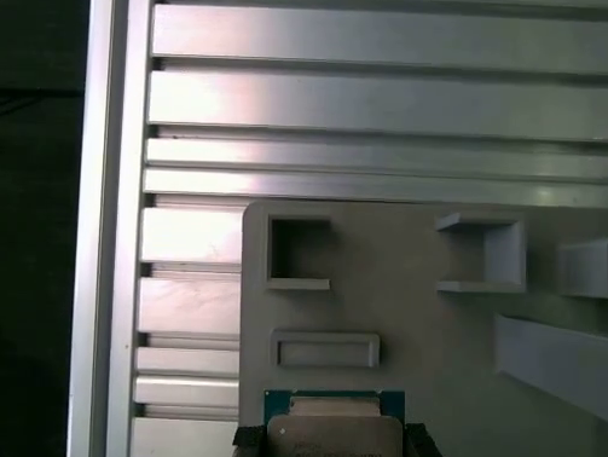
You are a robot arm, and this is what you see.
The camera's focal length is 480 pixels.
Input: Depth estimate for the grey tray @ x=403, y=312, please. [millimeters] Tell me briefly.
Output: It's 263 millimetres away.
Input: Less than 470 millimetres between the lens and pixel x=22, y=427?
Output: no
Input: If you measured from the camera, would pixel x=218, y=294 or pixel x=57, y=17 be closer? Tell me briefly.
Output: I'd say pixel x=218, y=294.
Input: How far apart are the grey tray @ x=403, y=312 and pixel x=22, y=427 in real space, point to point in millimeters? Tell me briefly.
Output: The distance is about 1159 millimetres.
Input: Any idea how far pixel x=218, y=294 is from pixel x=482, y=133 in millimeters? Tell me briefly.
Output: About 178 millimetres apart.
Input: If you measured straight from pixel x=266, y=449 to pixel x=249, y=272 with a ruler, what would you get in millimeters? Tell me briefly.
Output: The distance is about 130 millimetres.
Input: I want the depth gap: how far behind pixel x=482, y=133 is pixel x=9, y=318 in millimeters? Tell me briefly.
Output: Roughly 830 millimetres.
